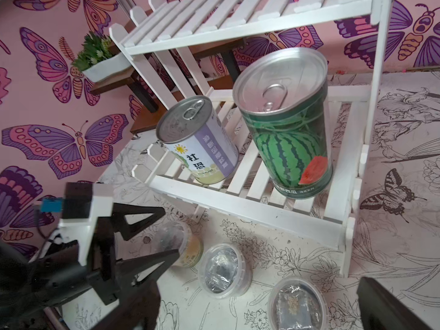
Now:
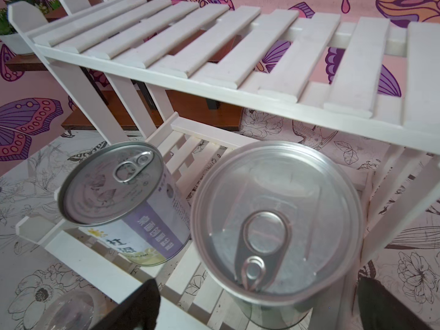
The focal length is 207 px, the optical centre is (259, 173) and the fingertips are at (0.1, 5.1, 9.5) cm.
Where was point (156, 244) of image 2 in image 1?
[216, 161]
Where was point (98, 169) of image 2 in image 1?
[173, 117]
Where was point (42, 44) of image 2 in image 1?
[129, 46]
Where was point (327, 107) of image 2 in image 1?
[296, 11]
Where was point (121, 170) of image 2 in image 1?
[187, 114]
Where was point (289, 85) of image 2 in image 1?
[274, 7]
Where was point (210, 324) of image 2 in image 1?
[261, 202]
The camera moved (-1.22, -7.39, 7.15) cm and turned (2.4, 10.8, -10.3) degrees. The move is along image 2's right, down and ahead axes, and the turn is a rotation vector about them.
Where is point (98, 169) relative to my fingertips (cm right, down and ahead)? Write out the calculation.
Same point in image 1: (173, 117)
Lens distortion: small, but non-square pixels can throw off triangulation
Depth by eye ≈ 16.6 cm
Right of the camera = (x - centre x) · depth / focal length = (98 - 259) · 16.6 / 207 = -12.9 cm
Down from the camera = (y - centre y) · depth / focal length = (169 - 173) · 16.6 / 207 = -0.3 cm
From the fingertips = (right, down, depth) - fingertips = (-12.9, -0.3, 16.6) - (0.1, 5.1, 9.5) = (-13.0, -5.4, 7.1) cm
Would closing now pinch that exact spot? no
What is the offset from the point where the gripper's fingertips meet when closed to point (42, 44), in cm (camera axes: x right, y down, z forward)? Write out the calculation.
Same point in image 1: (129, 46)
Lens distortion: small
Corrected for the turn = (129, 46) rotated by (-2.4, -10.8, 10.3) degrees = (101, 14)
Parallax in x = 101 - 42 = 59 px
Pixels from centre = 101 - 259 = -158 px
Depth = (focal length · move right - pixels from centre · move ahead) / parallax = (207 · (-1.22) - (-158) · 7.15) / 59 = (-252.54 - (-1129.7)) / 59 = 877.16 / 59 = 14.9 cm
Right of the camera ≈ -15.6 cm
Down from the camera ≈ -8.6 cm
From the fingertips = (right, down, depth) - fingertips = (-15.6, -8.6, 14.9) - (0.1, 5.1, 9.5) = (-15.7, -13.7, 5.4) cm
Would closing now pinch that exact spot? no
